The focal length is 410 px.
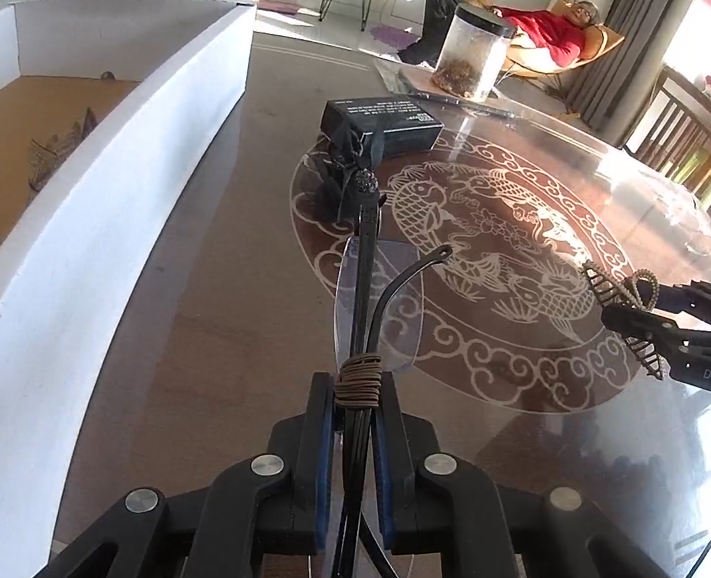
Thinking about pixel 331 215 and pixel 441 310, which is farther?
pixel 331 215

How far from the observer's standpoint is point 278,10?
2.128 meters

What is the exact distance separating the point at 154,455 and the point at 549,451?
0.225 meters

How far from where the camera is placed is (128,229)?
191 millimetres

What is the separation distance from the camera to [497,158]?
43.3 centimetres

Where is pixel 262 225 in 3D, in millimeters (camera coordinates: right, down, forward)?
(-64, -43, 274)

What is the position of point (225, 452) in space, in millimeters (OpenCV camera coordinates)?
(-62, 79, 180)

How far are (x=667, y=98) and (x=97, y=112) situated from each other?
276.1 cm

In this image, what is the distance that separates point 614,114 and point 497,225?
8.442 feet

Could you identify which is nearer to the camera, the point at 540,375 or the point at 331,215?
the point at 540,375

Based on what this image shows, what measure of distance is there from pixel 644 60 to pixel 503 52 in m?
2.373

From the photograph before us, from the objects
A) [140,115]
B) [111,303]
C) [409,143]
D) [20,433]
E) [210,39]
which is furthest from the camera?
[409,143]

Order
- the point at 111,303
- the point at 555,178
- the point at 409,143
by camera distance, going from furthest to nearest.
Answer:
the point at 555,178 → the point at 409,143 → the point at 111,303

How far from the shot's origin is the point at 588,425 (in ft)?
0.796

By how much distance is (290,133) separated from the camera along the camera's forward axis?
0.353m

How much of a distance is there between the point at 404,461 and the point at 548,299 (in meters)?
0.272

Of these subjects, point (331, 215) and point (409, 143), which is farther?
point (409, 143)

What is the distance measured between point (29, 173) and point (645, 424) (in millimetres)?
524

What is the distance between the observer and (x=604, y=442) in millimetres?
237

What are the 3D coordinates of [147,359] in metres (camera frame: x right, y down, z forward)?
(-0.110, 0.038, 0.196)

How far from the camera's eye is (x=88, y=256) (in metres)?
0.152

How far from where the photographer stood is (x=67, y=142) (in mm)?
265

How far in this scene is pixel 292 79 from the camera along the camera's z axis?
0.428 m
